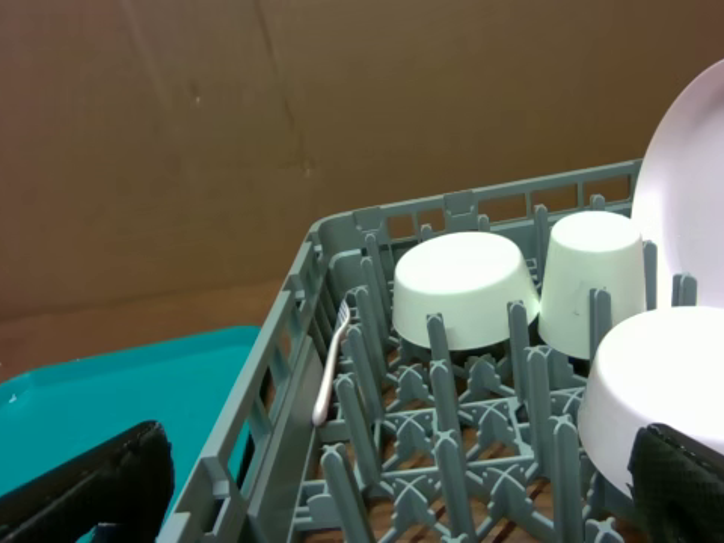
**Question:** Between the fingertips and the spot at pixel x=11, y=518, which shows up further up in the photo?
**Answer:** The fingertips.

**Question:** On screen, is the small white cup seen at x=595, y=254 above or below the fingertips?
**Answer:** Above.

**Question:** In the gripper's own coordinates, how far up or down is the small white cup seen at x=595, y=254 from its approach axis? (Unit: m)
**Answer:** Down by 0.047 m.

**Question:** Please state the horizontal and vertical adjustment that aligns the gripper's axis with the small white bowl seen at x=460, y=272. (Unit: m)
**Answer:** Right by 0.041 m, then down by 0.078 m.

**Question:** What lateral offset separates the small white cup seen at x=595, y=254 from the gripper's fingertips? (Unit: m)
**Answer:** Right by 0.120 m.

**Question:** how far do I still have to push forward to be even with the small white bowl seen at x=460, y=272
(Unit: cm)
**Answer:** About 25.1 cm.

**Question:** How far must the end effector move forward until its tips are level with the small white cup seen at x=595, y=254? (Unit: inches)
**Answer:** About 8.4 in.

